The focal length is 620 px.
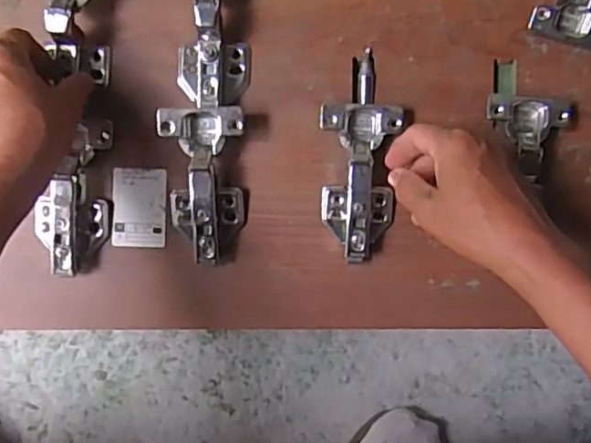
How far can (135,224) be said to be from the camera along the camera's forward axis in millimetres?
479

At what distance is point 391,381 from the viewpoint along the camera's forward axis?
503 millimetres

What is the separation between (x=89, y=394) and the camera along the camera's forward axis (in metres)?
0.506

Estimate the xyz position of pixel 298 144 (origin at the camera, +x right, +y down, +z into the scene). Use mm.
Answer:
(3, -59, 468)

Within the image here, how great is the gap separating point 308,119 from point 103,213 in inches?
6.69

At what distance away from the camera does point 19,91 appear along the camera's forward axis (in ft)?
1.233

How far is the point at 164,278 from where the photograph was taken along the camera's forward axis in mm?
484

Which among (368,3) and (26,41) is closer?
(26,41)

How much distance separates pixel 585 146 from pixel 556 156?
2.3 centimetres

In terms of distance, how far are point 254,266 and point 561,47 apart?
0.287 meters

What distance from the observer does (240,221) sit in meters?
0.476

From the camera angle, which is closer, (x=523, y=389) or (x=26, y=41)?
(x=26, y=41)

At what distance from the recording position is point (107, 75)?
0.467 m

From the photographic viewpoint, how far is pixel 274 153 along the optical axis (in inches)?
18.53

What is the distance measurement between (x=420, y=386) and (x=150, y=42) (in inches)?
13.52

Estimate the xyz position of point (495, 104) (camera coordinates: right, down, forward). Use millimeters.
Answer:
(147, -86, 445)

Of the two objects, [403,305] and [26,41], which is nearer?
[26,41]

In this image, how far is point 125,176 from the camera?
0.475 m

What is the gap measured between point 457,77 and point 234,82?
0.552ft

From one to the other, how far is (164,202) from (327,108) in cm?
14.3

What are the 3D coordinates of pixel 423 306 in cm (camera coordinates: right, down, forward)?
(10.0, 6.6, 47.6)
